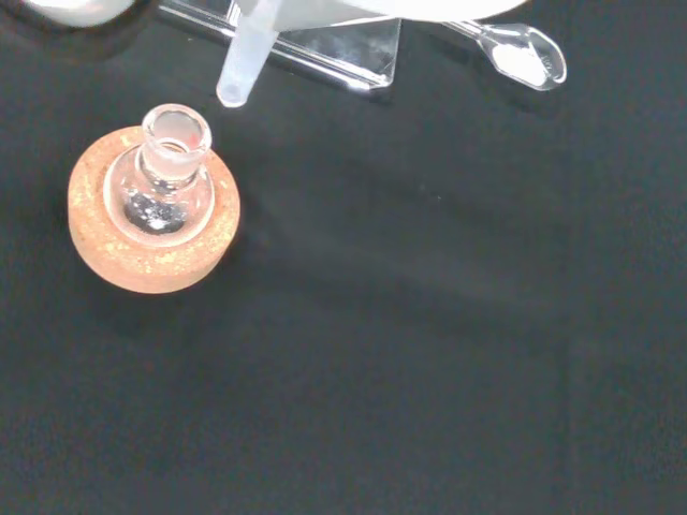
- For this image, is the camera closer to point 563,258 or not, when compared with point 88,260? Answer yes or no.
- no
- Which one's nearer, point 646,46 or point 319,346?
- point 319,346
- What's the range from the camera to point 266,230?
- approx. 36.2 cm
